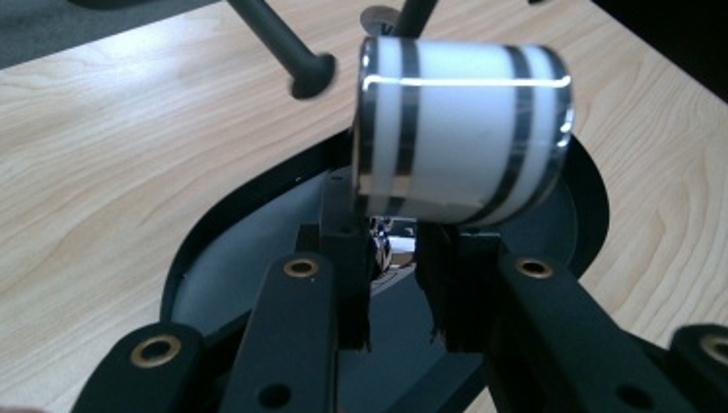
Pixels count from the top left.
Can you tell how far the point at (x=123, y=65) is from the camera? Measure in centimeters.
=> About 27.7 cm from the camera.
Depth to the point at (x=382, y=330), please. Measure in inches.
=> The camera is 9.2 in from the point at (x=382, y=330).
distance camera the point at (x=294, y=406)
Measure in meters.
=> I'd say 0.048 m.
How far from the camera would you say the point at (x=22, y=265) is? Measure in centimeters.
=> Around 20.5 cm.
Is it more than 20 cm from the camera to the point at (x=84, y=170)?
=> yes
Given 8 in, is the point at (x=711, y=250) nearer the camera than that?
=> no
